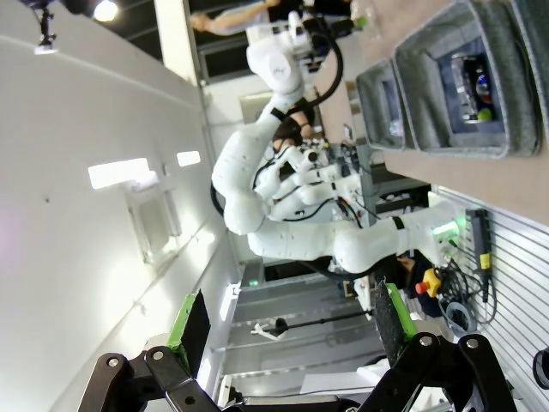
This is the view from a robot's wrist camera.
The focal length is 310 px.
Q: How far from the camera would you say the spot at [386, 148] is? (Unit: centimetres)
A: Depth: 76.4 centimetres.
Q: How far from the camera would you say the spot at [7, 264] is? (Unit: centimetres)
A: Depth: 118.3 centimetres.
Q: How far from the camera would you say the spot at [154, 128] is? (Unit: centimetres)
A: Depth: 336.3 centimetres.
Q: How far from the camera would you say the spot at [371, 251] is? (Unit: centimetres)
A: Depth: 83.8 centimetres.
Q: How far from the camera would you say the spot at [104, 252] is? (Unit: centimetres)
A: Depth: 209.9 centimetres.
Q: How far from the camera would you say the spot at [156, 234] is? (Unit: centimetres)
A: Depth: 298.3 centimetres.
